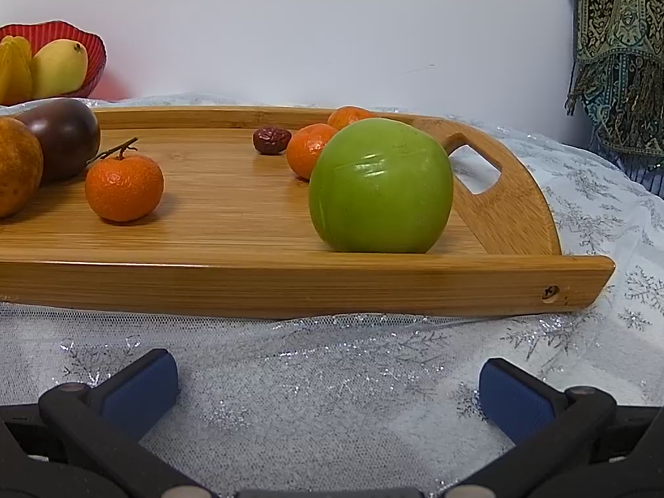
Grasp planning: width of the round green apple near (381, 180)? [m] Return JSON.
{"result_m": 0.06}
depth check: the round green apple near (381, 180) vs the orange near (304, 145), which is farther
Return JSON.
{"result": "orange"}
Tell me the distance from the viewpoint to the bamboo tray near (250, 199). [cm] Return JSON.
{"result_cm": 26}
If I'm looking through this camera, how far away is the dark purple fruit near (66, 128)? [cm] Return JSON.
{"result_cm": 25}
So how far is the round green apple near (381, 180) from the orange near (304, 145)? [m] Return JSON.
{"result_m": 0.11}
